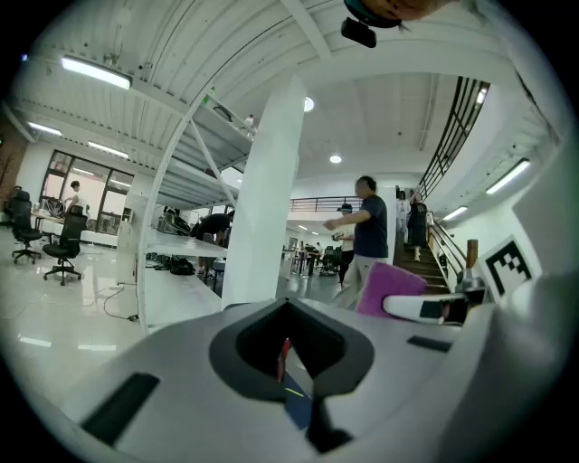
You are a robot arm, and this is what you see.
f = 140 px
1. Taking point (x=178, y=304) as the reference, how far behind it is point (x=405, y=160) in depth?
About 3.455 m
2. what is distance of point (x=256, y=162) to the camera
About 0.739 m
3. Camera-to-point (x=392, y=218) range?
About 1.906 m
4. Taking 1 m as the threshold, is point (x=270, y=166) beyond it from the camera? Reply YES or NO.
NO
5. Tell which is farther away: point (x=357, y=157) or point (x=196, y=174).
Point (x=357, y=157)
